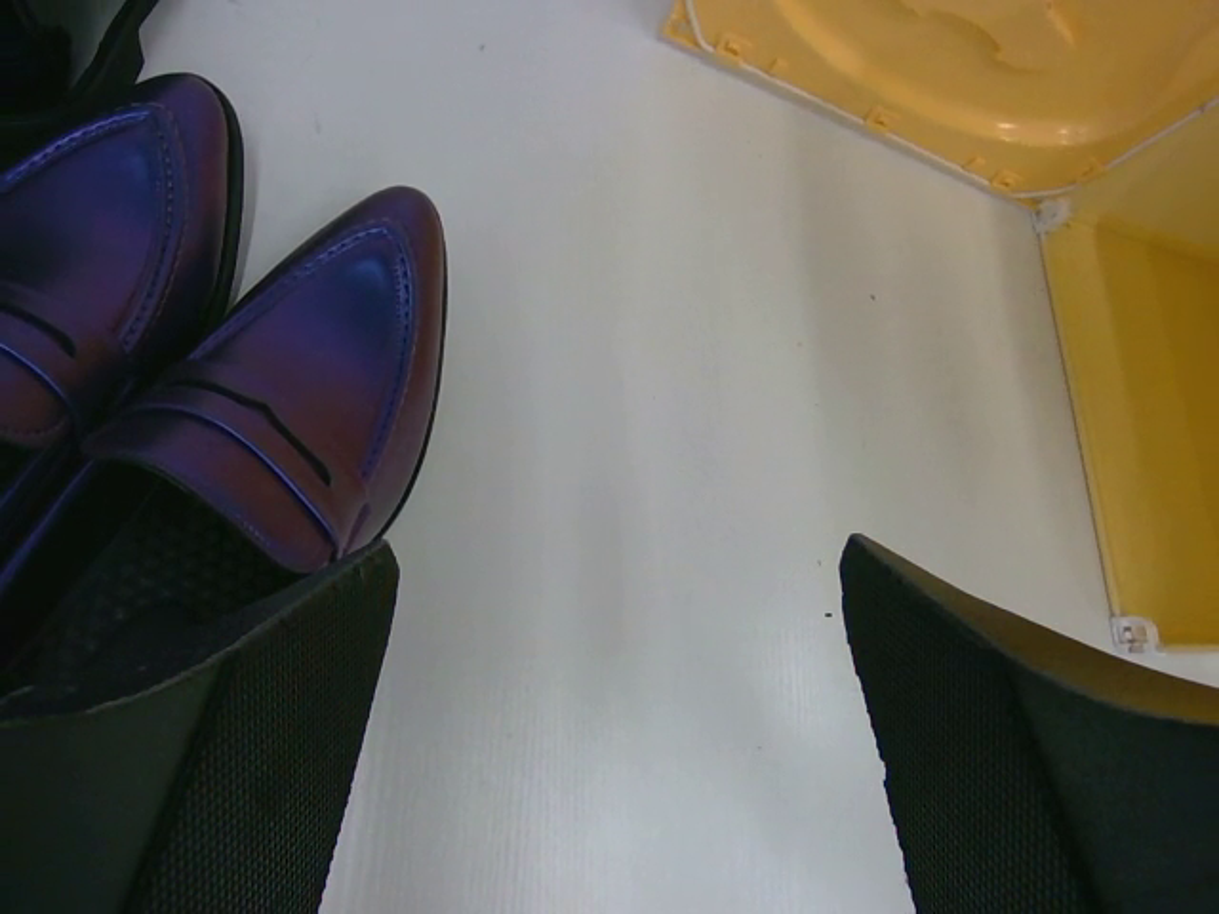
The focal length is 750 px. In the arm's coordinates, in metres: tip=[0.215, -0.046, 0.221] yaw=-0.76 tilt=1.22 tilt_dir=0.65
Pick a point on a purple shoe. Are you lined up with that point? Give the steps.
Purple shoe: at (120, 218)
Where the gripper would land if it went straight down: (429, 636)
Error right in the image ~ -0.136 m
Error up in the image ~ 0.145 m
Image right, in the arm's axes = (cos(yaw), sin(yaw)) = (cos(-0.76), sin(-0.76)) = (0.725, -0.689)
Image up, in the arm's axes = (-sin(yaw), cos(yaw)) = (0.689, 0.725)
Move = error right * image right + error up * image up = -0.136 * (0.725, -0.689) + 0.145 * (0.689, 0.725) = (0.001, 0.199) m
Target = tip + move = (0.215, -0.046) + (0.001, 0.199) = (0.216, 0.153) m
Length of the move = sqrt(0.001**2 + 0.199**2) = 0.199 m
Lined up (within 0.02 m)? 0.199 >= 0.02, so no
